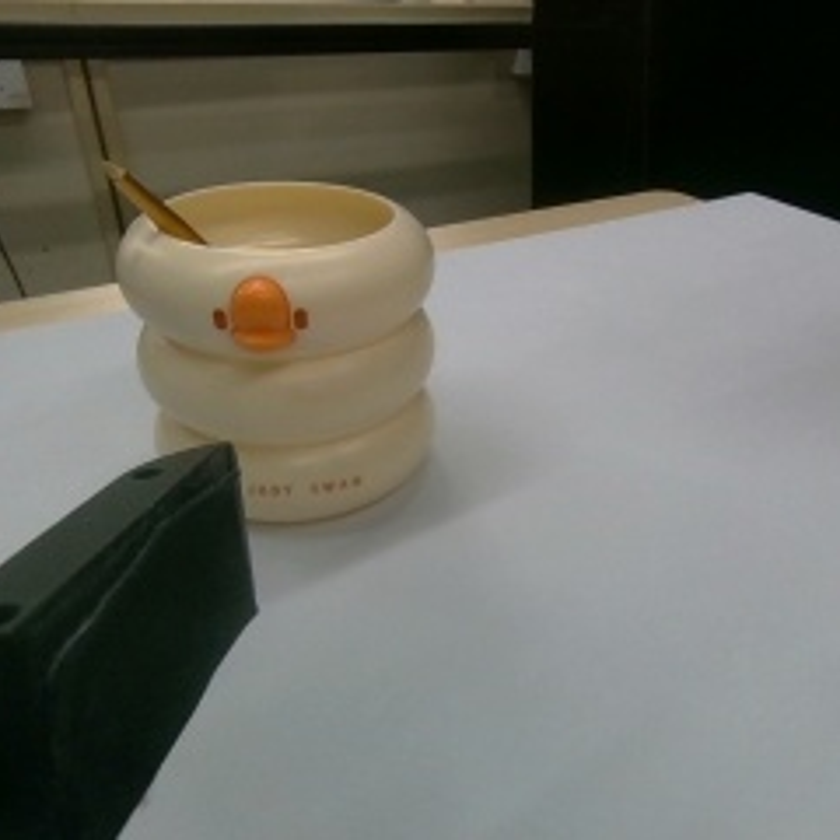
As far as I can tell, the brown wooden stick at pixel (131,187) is 22.1 cm from the camera.
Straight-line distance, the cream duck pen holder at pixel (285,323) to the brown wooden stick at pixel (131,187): 6.1 cm.
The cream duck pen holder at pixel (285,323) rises 9.9 cm from the work surface.
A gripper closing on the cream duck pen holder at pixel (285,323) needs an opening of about 9.6 cm.
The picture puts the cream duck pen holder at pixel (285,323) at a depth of 22.0 cm.
